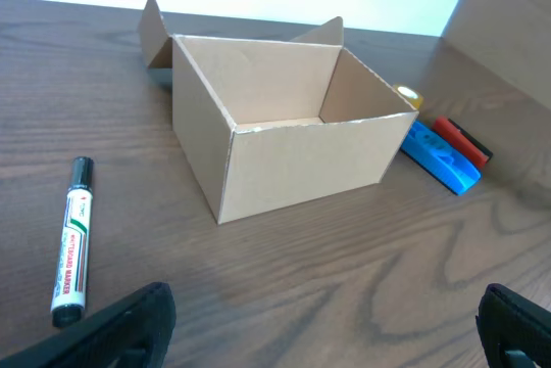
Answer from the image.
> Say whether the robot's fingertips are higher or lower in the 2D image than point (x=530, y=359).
higher
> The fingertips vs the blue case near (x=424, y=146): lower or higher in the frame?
lower
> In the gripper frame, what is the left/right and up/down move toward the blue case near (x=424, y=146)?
13.1 cm right, 7.3 cm down
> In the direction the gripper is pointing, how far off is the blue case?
33.9 cm
